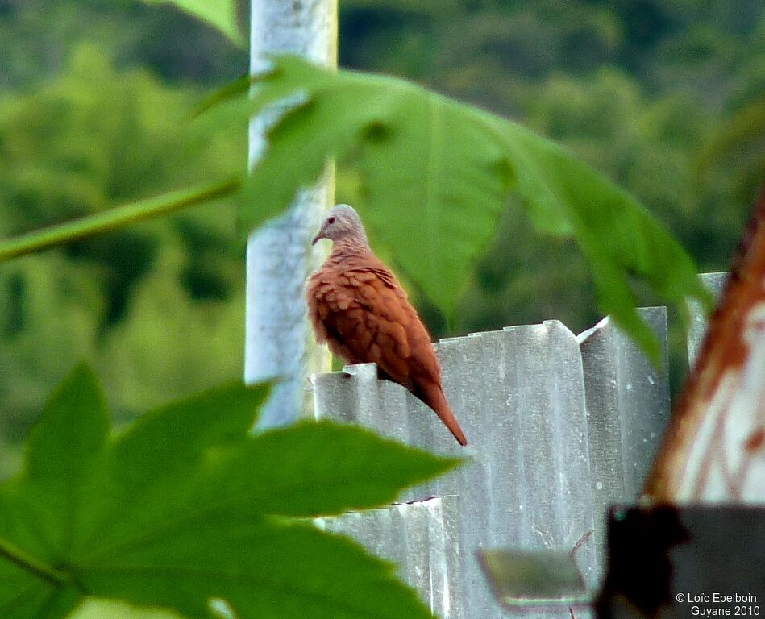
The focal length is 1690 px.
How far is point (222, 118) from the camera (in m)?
0.59
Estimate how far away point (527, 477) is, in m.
1.10
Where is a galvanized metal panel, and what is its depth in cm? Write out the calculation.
Position in the image: (623, 411)
Edge pixels: (601, 554), (640, 309)
Size in pixels = √((640 − 601)² + (554 − 309)²) = 248 px
Physical size ≈ 16.0 cm
Depth = focal length × physical size / size in pixels = 1690 × 16.0 / 248 = 109.0 cm
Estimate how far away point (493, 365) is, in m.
1.10
